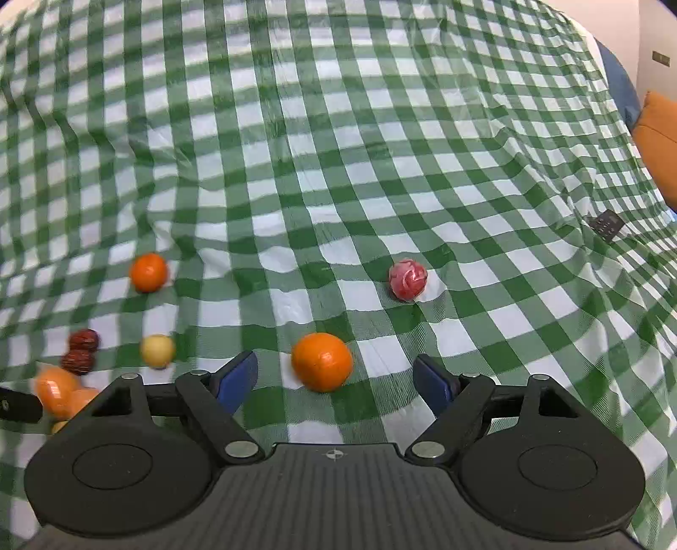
1. Along the optical axis, what's the offset from the orange @ (322, 362) to point (182, 138)? Report lengths in inches. Number only.
7
2. Which of point (202, 317) or point (294, 51) is the shorter distance from the camera?
point (202, 317)
3. Camera distance of point (130, 222)? Report lengths in inches. Number only.
12
4. What is the distance between the camera and point (180, 112)? Report lengths in inches. Number only.
13
